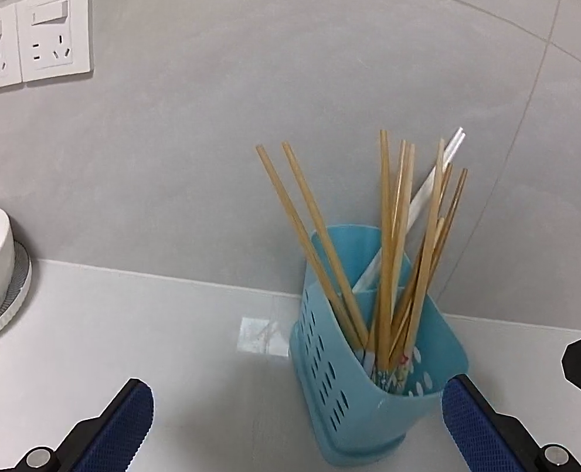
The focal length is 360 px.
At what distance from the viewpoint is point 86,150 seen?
310 mm

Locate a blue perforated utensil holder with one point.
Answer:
(373,363)

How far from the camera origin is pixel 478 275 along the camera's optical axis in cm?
37.2

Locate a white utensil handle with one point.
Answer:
(418, 204)

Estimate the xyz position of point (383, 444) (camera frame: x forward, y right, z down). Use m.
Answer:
(0.240, 0.073, 0.160)

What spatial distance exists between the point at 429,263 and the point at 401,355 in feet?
0.231

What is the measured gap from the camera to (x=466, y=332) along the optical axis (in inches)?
15.60

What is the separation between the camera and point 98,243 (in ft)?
1.245

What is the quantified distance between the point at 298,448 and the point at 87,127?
1.148 ft

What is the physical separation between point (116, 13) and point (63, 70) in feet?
0.240

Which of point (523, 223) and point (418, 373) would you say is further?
point (523, 223)

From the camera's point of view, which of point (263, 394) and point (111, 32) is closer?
point (111, 32)

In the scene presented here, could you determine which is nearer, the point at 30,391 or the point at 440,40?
the point at 440,40

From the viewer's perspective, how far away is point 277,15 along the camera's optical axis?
238mm

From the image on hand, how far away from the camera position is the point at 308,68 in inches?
10.33

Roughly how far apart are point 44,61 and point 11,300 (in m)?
0.253

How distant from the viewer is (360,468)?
25.5cm

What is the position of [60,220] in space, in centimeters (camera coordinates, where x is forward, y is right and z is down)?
(36.1, -26.8, -2.7)

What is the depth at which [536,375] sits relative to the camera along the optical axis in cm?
35.0
